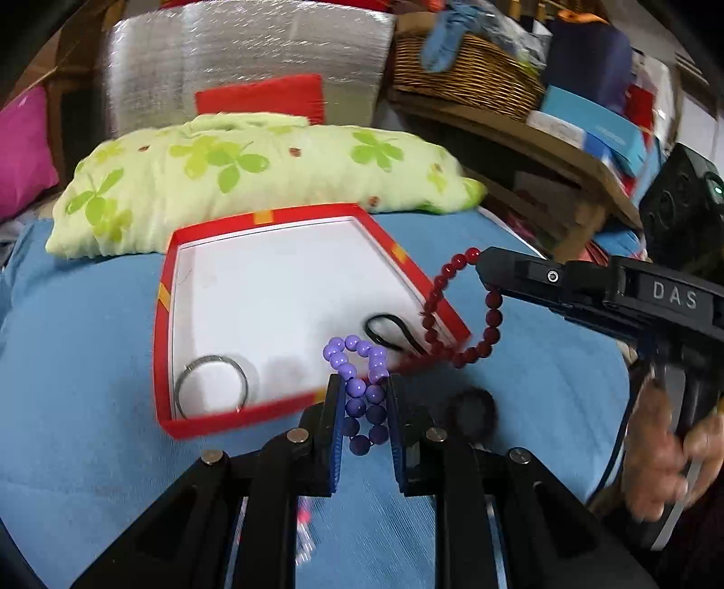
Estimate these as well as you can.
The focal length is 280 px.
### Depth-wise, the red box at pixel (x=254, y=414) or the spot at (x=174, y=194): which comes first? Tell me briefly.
The red box at pixel (x=254, y=414) is the nearer one.

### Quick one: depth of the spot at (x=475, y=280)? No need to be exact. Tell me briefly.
It's about 14 inches away.

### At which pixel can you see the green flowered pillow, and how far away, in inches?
(x=254, y=176), 13 inches

